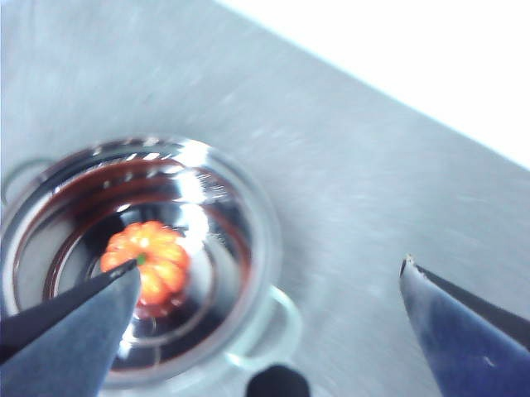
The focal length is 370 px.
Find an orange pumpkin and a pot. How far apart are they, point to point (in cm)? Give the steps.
Orange pumpkin: pixel (150, 243), depth: about 34.5 cm
Pot: pixel (179, 184), depth: about 39.8 cm
Difference in the image plane: about 5.9 cm
Depth difference = 39.8 - 34.5 = 5.3 cm
Total distance = sqrt(difference in the image plane^2 + depth difference^2) = sqrt(5.9^2 + 5.3^2) = 7.9 cm
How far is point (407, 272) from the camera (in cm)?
12.5
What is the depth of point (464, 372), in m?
0.095
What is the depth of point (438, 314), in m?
0.105
